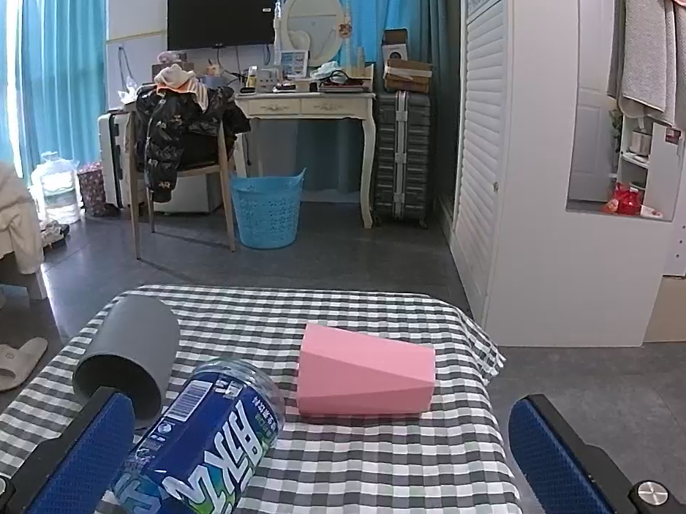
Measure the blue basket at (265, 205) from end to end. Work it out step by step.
Real size ≈ 33.9 cm
Opposite edges: (267, 176), (273, 247)
Apparent size = √((273 − 267)² + (247 − 176)²) = 71 px
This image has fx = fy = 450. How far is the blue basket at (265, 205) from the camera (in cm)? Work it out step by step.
Depth = focal length × real size ÷ apparent size = 450 × 33.9 ÷ 71 = 214.9 cm
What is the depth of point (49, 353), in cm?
125.7
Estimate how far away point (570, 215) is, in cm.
113.1
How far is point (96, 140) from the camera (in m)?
3.044
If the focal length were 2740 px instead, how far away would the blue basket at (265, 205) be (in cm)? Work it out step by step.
Depth = focal length × real size ÷ apparent size = 2740 × 33.9 ÷ 71 = 1308.3 cm
